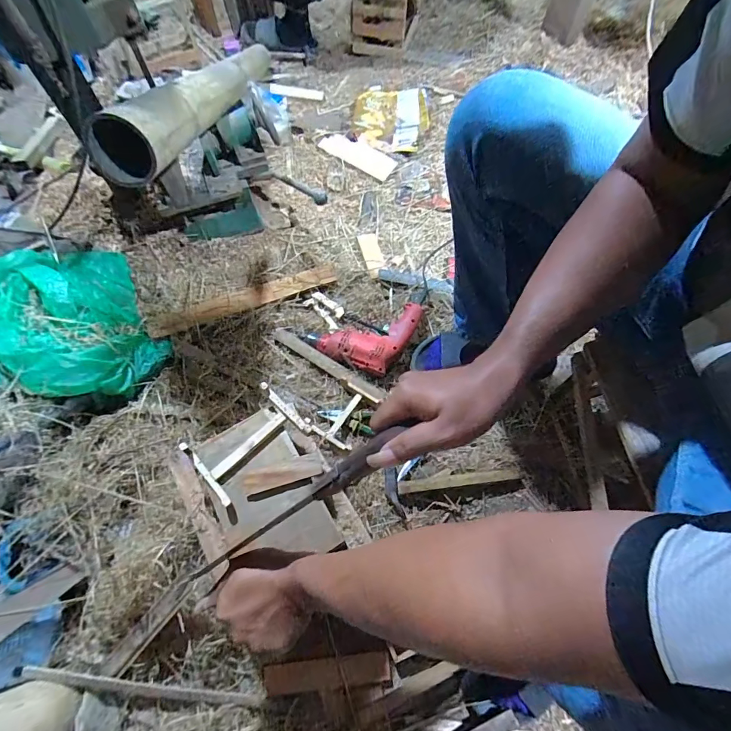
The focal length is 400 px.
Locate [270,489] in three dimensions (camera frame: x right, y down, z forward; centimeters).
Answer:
(-12.1, 15.7, 50.8)

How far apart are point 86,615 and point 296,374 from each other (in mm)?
486

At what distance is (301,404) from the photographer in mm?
773

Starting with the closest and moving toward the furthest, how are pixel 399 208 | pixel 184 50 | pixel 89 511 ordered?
pixel 89 511 < pixel 399 208 < pixel 184 50

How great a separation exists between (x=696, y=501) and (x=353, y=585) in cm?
30.9

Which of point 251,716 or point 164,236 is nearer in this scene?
point 251,716

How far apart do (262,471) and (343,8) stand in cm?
189.2

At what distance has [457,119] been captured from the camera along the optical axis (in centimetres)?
47.6

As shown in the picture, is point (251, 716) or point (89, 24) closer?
point (251, 716)

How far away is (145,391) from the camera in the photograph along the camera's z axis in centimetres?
72.6

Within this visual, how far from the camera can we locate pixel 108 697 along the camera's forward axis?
0.555 metres

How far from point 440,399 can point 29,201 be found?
3.961ft

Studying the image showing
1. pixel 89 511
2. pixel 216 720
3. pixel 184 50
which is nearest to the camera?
pixel 216 720

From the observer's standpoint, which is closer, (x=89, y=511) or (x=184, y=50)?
(x=89, y=511)

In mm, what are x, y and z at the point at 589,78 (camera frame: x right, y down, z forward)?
(723, -927, 1289)

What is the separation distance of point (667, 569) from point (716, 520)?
0.038 meters

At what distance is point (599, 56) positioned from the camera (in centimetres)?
132.9

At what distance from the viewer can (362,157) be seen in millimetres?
1150

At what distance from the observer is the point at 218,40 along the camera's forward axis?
4.829 feet

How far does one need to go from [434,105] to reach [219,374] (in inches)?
43.42

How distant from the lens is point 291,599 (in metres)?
0.420

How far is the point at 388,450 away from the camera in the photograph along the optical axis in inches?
13.47

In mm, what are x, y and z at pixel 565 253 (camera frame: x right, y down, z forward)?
(185, -104, 369)
